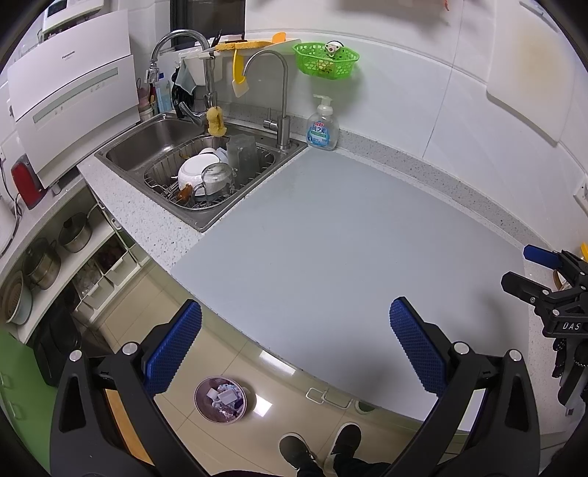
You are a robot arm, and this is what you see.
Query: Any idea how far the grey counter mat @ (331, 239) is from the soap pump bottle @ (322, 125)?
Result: Roughly 13.2in in a straight line.
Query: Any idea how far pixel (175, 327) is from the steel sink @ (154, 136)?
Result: Roughly 41.4in in a straight line.
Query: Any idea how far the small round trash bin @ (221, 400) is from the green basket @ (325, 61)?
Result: Roughly 48.5in in a straight line.
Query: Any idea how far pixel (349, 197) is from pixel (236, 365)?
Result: Roughly 36.7in in a straight line.
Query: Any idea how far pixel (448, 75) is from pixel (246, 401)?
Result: Roughly 47.7in in a straight line.
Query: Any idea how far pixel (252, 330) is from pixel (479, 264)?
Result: Roughly 18.7in in a straight line.
